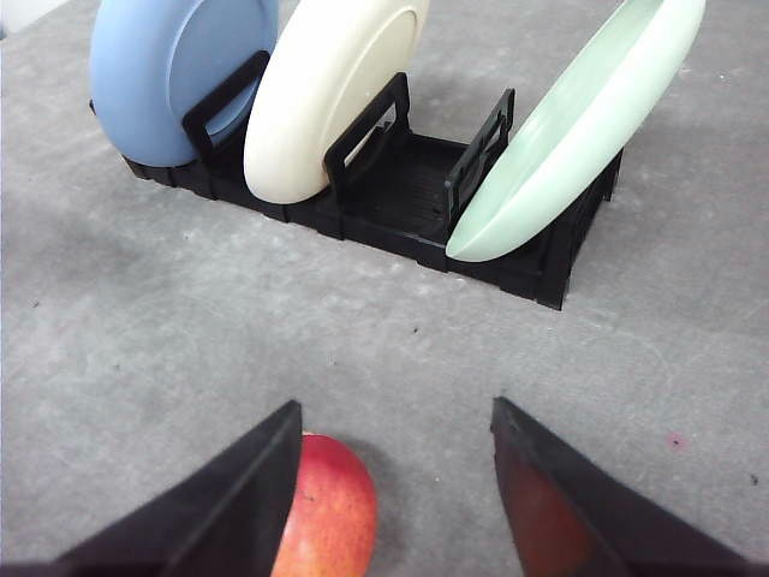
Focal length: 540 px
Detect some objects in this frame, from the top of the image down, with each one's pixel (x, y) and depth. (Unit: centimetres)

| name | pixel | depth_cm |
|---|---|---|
| cream plate | [332, 58] | 29.7 |
| blue plate | [151, 61] | 35.2 |
| light green plate | [608, 90] | 22.2 |
| black dish rack | [394, 189] | 40.7 |
| red apple | [329, 530] | 23.2 |

